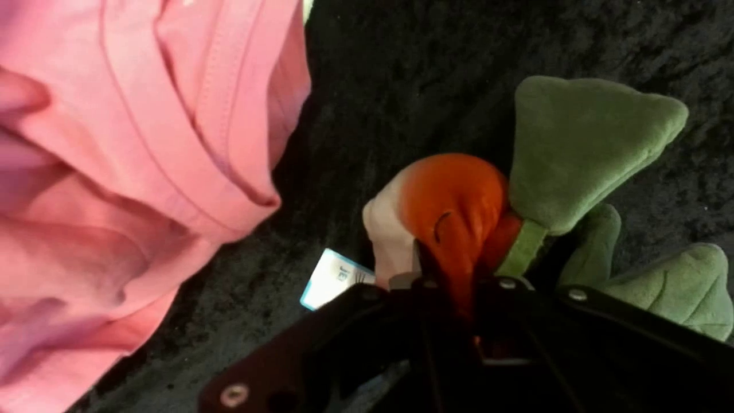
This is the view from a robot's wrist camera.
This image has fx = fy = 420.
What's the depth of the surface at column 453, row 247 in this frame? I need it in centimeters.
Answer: 14.4 cm.
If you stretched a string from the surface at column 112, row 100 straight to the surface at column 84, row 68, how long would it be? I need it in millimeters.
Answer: 9 mm.
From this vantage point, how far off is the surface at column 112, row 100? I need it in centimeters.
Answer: 10.5 cm.
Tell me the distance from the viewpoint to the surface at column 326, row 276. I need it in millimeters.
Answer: 218 mm.
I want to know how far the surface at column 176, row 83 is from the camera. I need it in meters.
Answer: 0.113 m.
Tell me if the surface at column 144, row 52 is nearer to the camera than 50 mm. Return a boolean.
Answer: False
